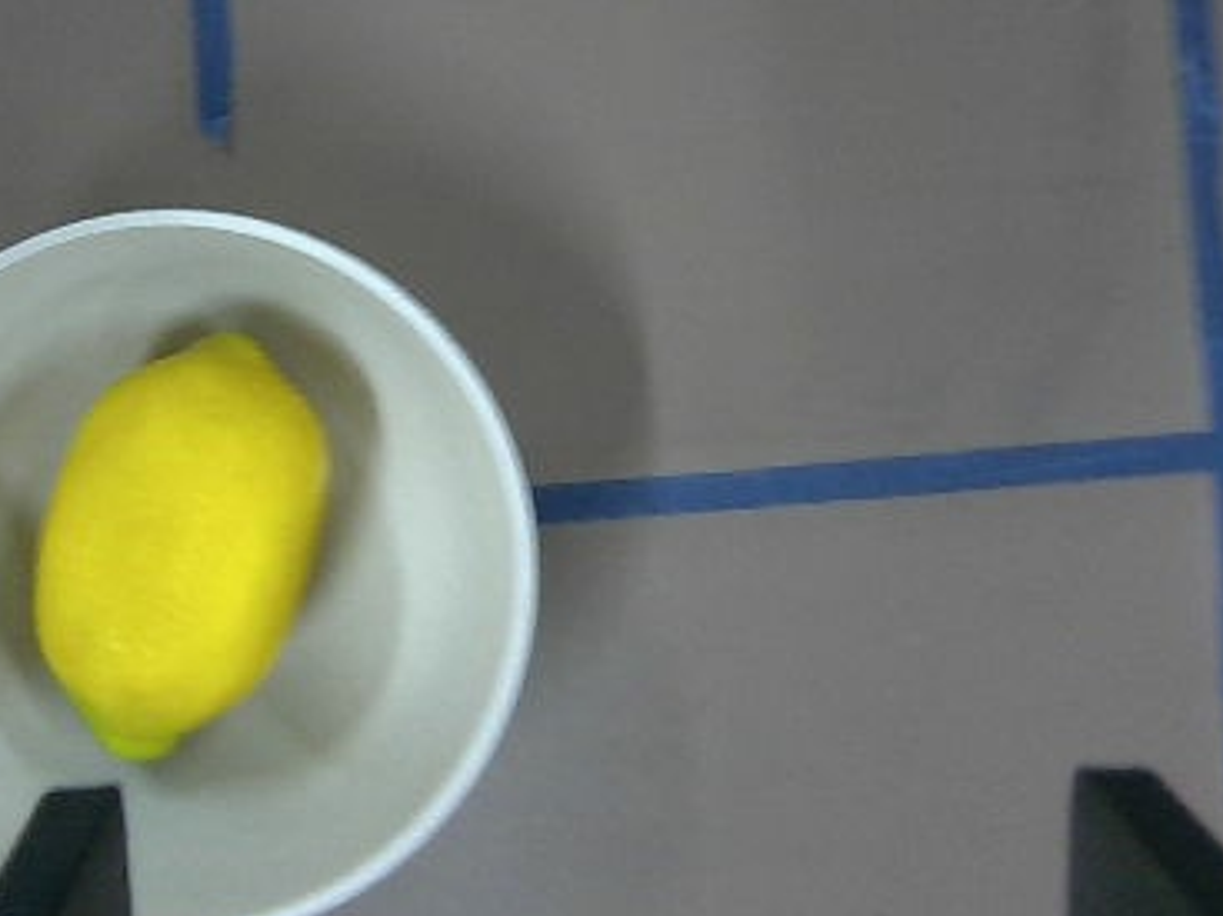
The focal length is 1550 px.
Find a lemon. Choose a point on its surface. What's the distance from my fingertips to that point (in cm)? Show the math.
Where the fingertips would meet: pixel (588, 815), depth: about 16.0 cm
Lemon: pixel (188, 501), depth: about 33.8 cm
Ahead = object depth - fingertip depth = 33.8 - 16.0 = 17.8 cm
Right of the fingertips: about -7.4 cm
Down from the fingertips: about -0.5 cm
Total distance = sqrt(ahead^2 + right^2 + down^2) = sqrt(17.8^2 + (-7.4)^2 + (-0.5)^2) = 19.3 cm
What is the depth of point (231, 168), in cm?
38.7
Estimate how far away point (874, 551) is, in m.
0.382
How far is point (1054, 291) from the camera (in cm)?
38.1
